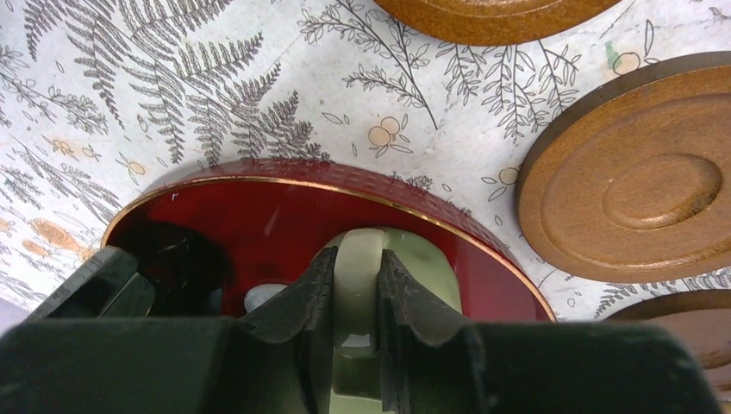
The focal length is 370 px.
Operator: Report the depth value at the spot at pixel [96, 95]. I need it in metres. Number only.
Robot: 0.175
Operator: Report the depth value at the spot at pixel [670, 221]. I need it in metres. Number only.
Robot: 0.160
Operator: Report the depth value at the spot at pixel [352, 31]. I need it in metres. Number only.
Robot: 0.135
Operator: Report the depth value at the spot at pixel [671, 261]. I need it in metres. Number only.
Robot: 0.170
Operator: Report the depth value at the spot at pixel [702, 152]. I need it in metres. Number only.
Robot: 0.135
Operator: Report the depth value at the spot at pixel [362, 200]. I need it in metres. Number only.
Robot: 0.183
